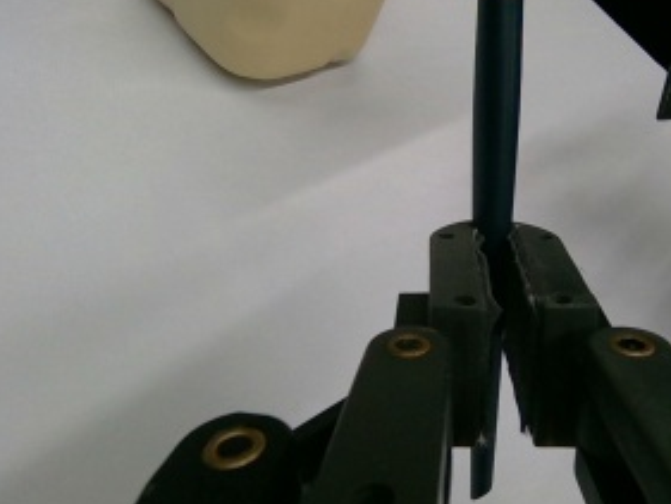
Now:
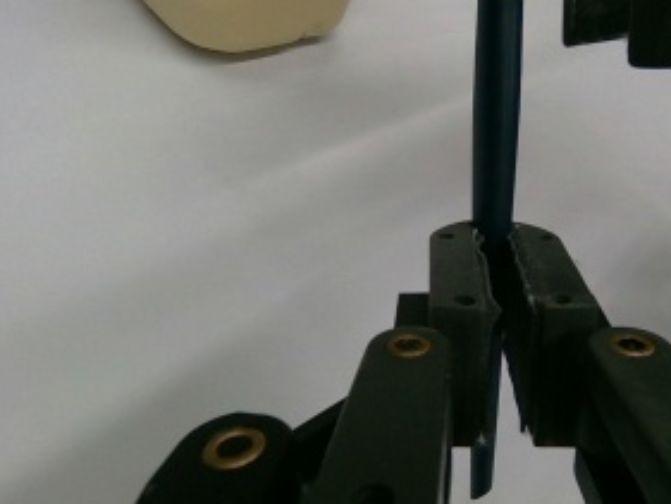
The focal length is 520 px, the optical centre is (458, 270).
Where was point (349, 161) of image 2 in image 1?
[374, 177]
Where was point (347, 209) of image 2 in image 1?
[374, 222]
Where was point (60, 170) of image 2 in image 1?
[125, 195]
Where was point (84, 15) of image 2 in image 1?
[137, 50]
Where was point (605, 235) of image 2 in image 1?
[611, 240]
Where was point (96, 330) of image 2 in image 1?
[164, 338]
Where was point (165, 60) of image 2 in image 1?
[208, 89]
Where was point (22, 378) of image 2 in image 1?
[107, 380]
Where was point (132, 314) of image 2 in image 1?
[193, 322]
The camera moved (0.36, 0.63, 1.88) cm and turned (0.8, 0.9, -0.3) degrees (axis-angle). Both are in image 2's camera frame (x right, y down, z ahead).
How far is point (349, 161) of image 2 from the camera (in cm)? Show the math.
Same point in image 1: (374, 177)
Lens distortion: small
Without the rotation = (374, 177) rotated by (-0.8, -0.9, 0.3) degrees = (366, 184)
Shift in y = 184 − 161 = 23 px
Pixels from centre = 184 − 270 = -86 px
Depth = (focal length × move down − pixels from centre × move ahead) / shift = (520 × 0.63 − (-86) × 1.88) / 23 = (327.6 − (-161.68)) / 23 = 489.28 / 23 = 21.3 cm
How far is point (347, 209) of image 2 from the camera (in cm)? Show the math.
Same point in image 1: (374, 222)
Lens distortion: small
Without the rotation = (374, 222) rotated by (-0.8, -0.9, 0.3) degrees = (366, 229)
Shift in y = 229 − 209 = 20 px
Pixels from centre = 229 − 270 = -41 px
Depth = (focal length × move down − pixels from centre × move ahead) / shift = (520 × 0.63 − (-41) × 1.88) / 20 = (327.6 − (-77.08)) / 20 = 404.68 / 20 = 20.2 cm
